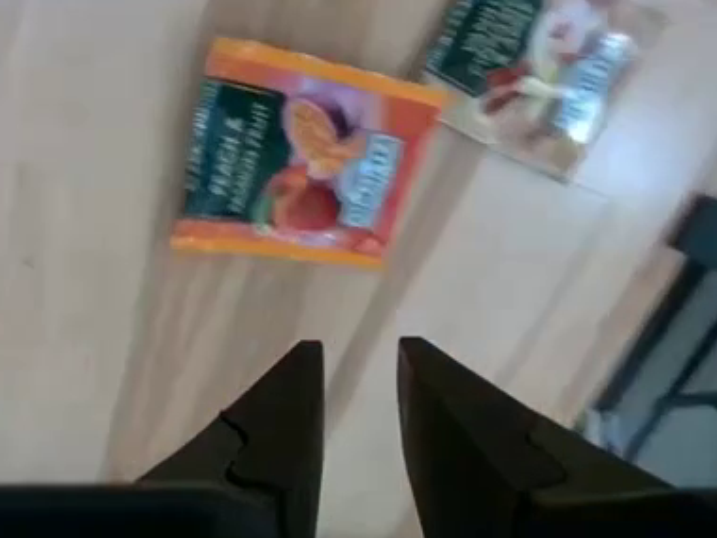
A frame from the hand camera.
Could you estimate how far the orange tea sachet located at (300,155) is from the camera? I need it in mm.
Around 191 mm.
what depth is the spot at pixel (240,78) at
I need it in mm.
Close to 173 mm.
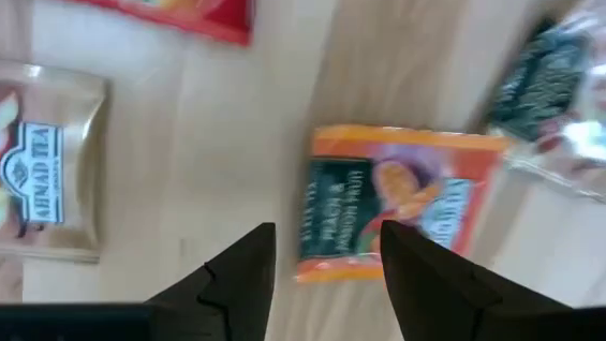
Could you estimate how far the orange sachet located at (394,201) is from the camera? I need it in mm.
Around 140 mm.
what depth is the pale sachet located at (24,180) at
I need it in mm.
Close to 112 mm.
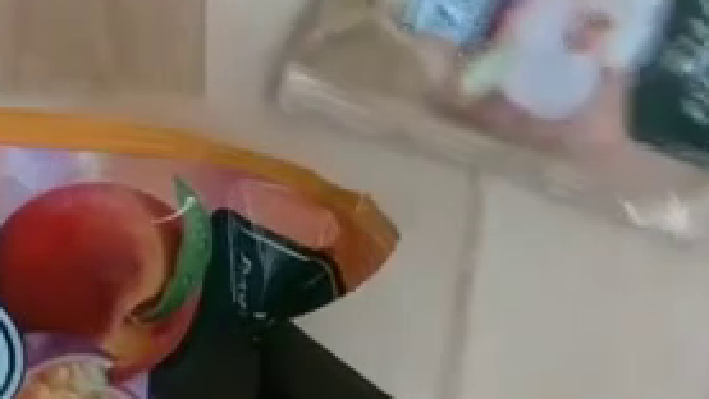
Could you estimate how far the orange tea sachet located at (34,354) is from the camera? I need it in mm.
Around 98 mm.
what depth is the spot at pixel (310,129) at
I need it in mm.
Close to 128 mm.
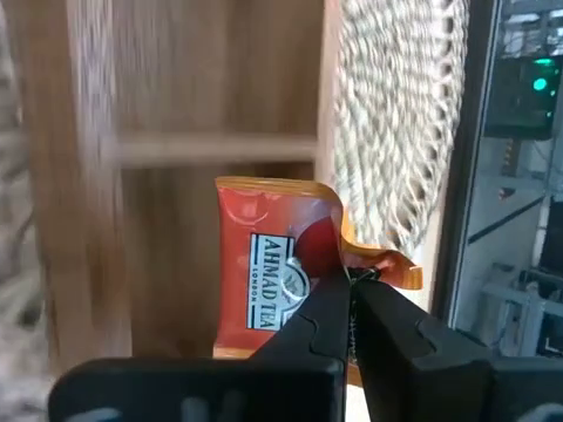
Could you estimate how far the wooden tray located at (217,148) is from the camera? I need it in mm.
Around 148 mm.
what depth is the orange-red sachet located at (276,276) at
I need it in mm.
Close to 109 mm.
